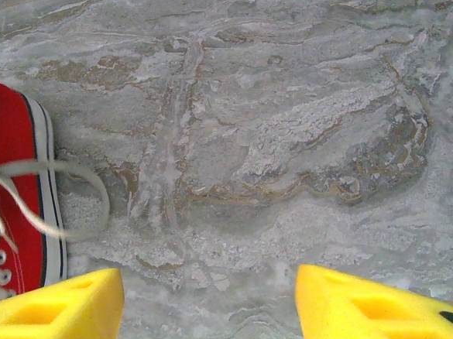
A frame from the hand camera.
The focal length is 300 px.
Tell me the sideways offset of the shoe seen at (11,176) relative to the end effector. Report lengths in millimeters.
Answer:
left by 156 mm
How much does the wrist need to advance for the fingertips to be even with the shoe seen at (11,176), in millimeters?
Answer:
about 145 mm
